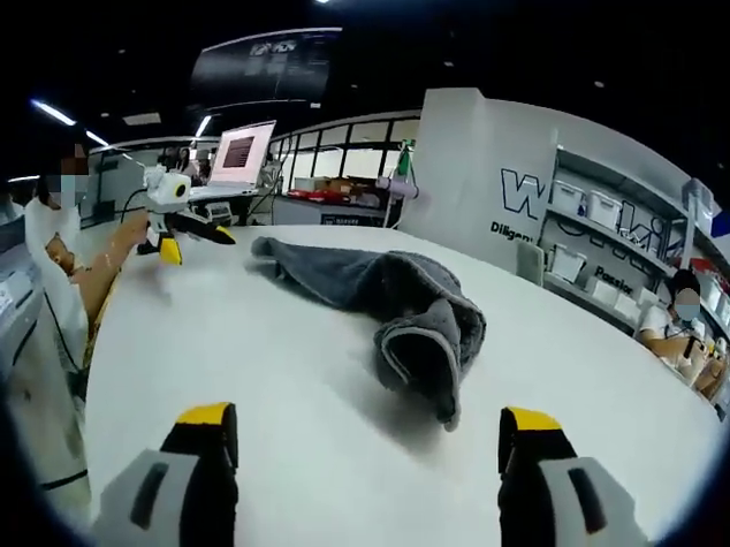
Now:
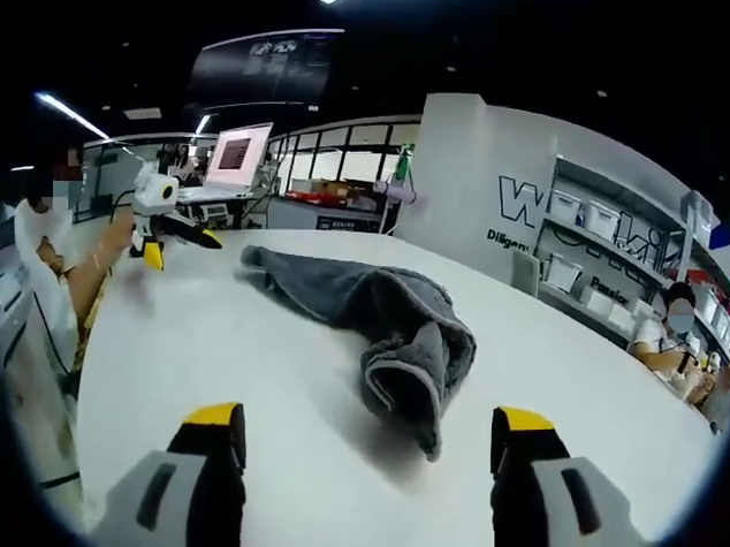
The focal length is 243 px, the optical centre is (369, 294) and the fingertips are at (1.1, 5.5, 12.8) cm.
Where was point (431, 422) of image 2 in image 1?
[449, 388]
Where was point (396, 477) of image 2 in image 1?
[414, 449]
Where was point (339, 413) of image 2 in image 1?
[354, 392]
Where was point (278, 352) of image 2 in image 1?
[291, 337]
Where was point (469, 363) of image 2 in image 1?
[479, 340]
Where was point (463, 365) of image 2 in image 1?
[474, 343]
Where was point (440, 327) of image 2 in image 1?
[451, 304]
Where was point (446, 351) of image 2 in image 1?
[457, 328]
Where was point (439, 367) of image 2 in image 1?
[454, 333]
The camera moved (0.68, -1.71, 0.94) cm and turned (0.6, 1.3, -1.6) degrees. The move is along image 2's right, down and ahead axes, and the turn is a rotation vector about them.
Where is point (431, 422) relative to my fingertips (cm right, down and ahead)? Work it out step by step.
In image 1: (449, 388)
Lens distortion: too large to triangulate
Depth by eye ≈ 13.5 cm
Right of the camera ≈ 3.9 cm
Down from the camera ≈ 8.1 cm
Offset = (right, down, depth) − fingertips = (3.9, 8.1, 13.5) − (1.1, 5.5, 12.8) = (2.8, 2.6, 0.7) cm
Between the fingers? no
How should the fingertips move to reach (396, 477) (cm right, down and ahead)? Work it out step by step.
In image 1: (414, 449)
Lens distortion: too large to triangulate
Depth by eye ≈ 14.4 cm
Right of the camera ≈ 2.0 cm
Down from the camera ≈ 13.8 cm
Offset = (right, down, depth) − fingertips = (2.0, 13.8, 14.4) − (1.1, 5.5, 12.8) = (0.9, 8.3, 1.6) cm
Between the fingers? no
